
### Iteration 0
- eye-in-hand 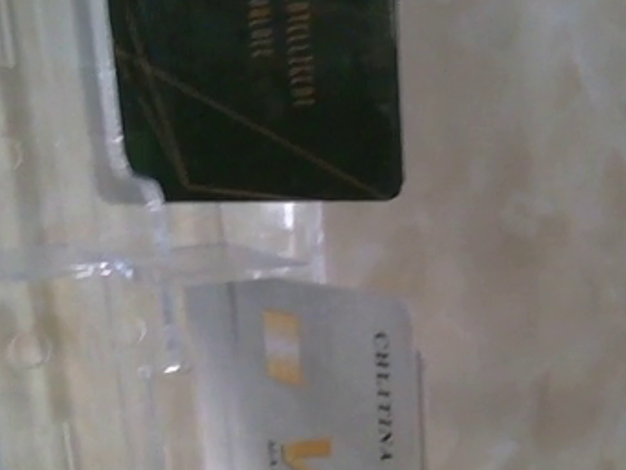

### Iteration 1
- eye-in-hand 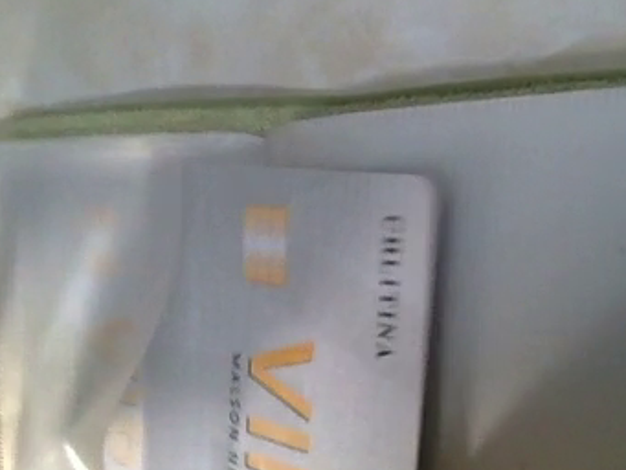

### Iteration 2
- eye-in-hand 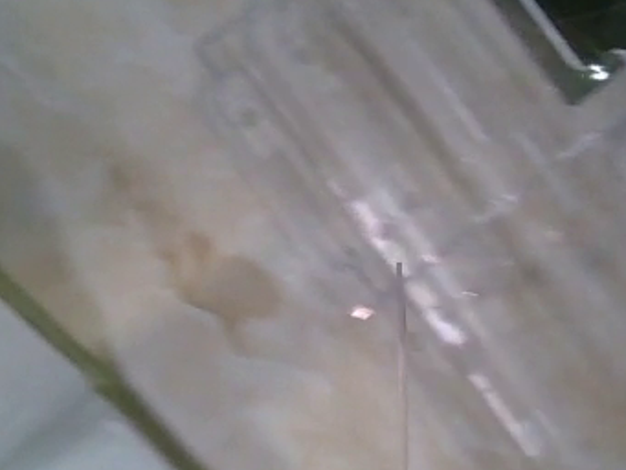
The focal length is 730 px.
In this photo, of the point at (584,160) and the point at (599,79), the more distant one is the point at (584,160).
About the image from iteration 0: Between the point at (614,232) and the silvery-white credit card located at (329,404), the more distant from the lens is the point at (614,232).
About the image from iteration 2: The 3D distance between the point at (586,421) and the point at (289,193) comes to 5.3 inches.
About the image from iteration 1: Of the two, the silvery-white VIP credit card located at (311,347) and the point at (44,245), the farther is the point at (44,245).
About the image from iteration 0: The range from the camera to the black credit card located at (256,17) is 4.0 inches.
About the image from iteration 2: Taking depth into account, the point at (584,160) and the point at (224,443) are 6.6 inches apart.
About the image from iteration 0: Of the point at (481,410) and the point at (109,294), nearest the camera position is the point at (109,294).
